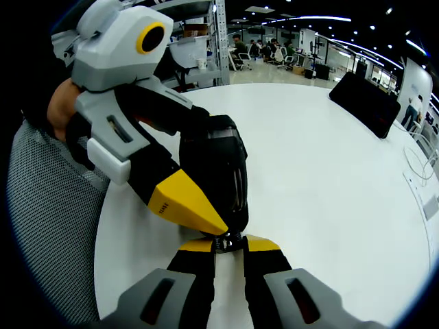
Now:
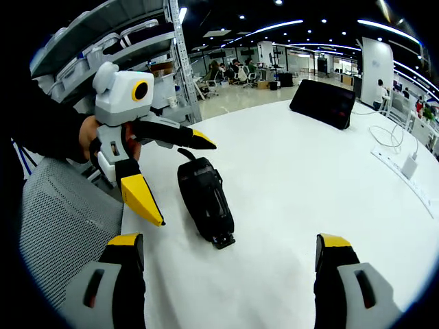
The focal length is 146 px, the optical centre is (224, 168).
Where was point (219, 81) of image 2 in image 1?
[254, 57]
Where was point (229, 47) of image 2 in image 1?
[270, 26]
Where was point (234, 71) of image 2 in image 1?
[271, 50]
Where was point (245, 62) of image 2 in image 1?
[284, 44]
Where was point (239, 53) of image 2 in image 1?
[280, 34]
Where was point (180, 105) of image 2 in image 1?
[209, 68]
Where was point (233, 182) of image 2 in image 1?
[256, 163]
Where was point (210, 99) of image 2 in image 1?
[241, 72]
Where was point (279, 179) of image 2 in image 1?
[313, 172]
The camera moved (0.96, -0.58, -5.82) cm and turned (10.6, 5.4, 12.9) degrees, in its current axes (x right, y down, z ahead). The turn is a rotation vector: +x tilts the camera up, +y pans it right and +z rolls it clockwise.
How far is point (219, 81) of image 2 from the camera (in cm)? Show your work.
In image 1: (254, 57)
Lens distortion: too large to triangulate
Depth by eye ≈ 459.7 cm
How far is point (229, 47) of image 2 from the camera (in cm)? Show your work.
In image 1: (270, 26)
Lens distortion: too large to triangulate
Depth by eye ≈ 447.0 cm
